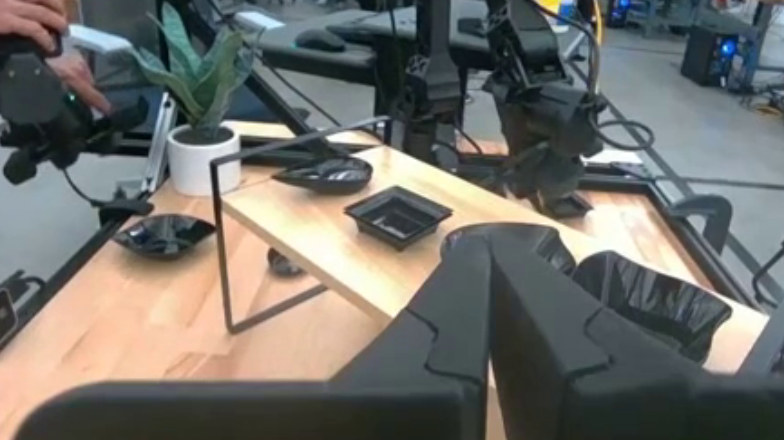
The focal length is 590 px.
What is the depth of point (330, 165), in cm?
52.2
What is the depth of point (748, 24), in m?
4.591
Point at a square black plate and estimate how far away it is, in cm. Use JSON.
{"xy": [395, 216], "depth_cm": 45.6}
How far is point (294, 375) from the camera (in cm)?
51.0
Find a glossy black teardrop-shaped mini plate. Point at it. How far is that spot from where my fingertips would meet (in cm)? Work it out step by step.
Where the fingertips would meet: pixel (490, 258), depth ≈ 10.9 cm
Glossy black teardrop-shaped mini plate: pixel (335, 174), depth ≈ 51.2 cm
Forward = object depth - fingertip depth = 51.2 - 10.9 = 40.3 cm
Right of the fingertips ≈ -9.5 cm
Down from the fingertips ≈ -0.4 cm
Total distance = √(forward² + right² + down²) = √(40.3² + (-9.5)² + (-0.4)²) = 41.4 cm
